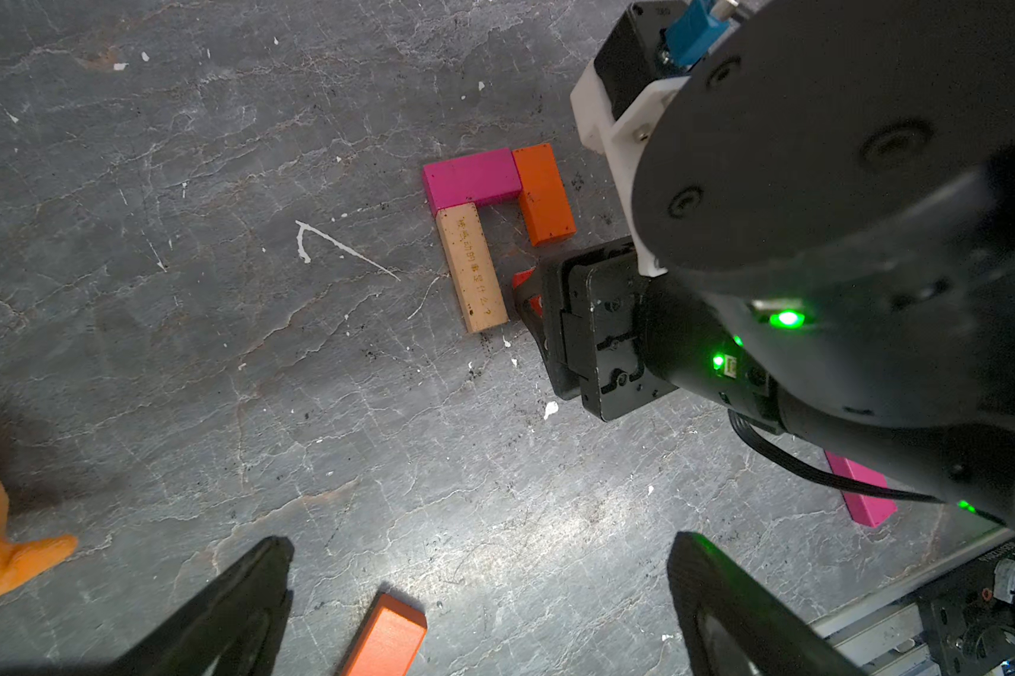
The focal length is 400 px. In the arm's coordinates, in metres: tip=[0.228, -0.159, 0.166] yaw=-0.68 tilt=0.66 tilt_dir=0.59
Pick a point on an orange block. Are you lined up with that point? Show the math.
Orange block: pixel (382, 656)
Where the gripper would land, going straight down: (425, 470)
Error right in the image ≈ -0.022 m
Error up in the image ≈ -0.089 m
Image right, in the arm's axes = (cos(yaw), sin(yaw)) = (cos(-0.68), sin(-0.68)) = (0.778, -0.629)
Image up, in the arm's axes = (-sin(yaw), cos(yaw)) = (0.629, 0.778)
Move = error right · image right + error up · image up = -0.022 · (0.778, -0.629) + (-0.089) · (0.629, 0.778) = (-0.073, -0.055) m
New position = tip + move = (0.228, -0.159) + (-0.073, -0.055) = (0.155, -0.214) m
Distance to move = √((-0.073)² + (-0.055)²) = 0.091 m
Lined up (within 0.02 m)? 0.091 ≥ 0.02, so no
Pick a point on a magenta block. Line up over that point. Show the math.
Magenta block: pixel (477, 179)
Where the gripper would land, going straight down: (425, 470)
Error right in the image ≈ 0.029 m
Error up in the image ≈ 0.171 m
Image right, in the arm's axes = (cos(yaw), sin(yaw)) = (cos(-0.68), sin(-0.68)) = (0.778, -0.629)
Image up, in the arm's axes = (-sin(yaw), cos(yaw)) = (0.629, 0.778)
Move = error right · image right + error up · image up = 0.029 · (0.778, -0.629) + 0.171 · (0.629, 0.778) = (0.130, 0.115) m
New position = tip + move = (0.228, -0.159) + (0.130, 0.115) = (0.358, -0.044) m
Distance to move = √(0.130² + 0.115²) = 0.174 m
Lined up before moving (within 0.02 m)? 0.174 ≥ 0.02, so no
